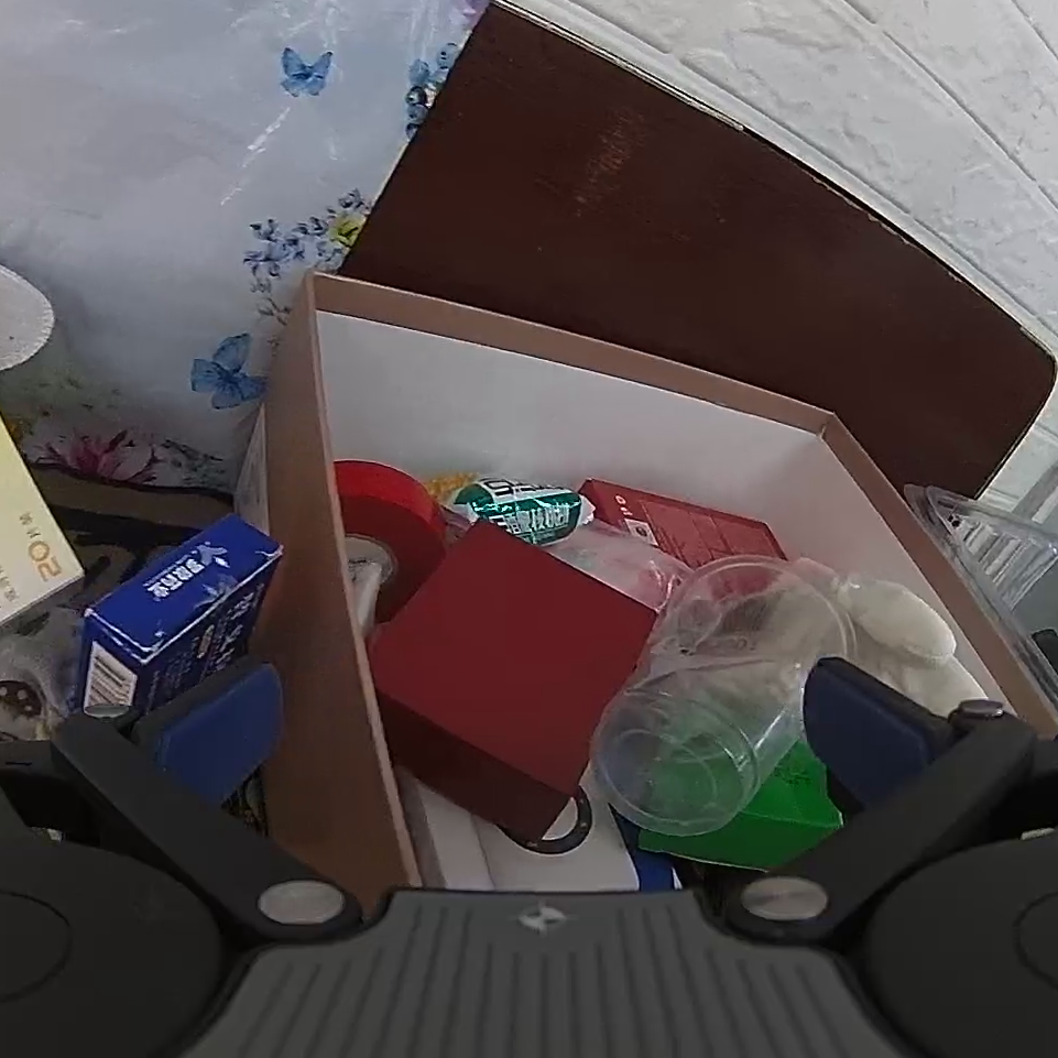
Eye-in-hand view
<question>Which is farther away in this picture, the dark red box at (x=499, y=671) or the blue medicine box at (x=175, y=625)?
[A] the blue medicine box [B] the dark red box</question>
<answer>[B]</answer>
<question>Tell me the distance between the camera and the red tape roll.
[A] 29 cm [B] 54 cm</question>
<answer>[A]</answer>
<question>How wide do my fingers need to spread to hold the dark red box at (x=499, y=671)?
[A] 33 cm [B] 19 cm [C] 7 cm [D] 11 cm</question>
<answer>[C]</answer>
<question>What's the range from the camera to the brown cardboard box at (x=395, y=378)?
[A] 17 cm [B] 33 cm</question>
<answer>[B]</answer>
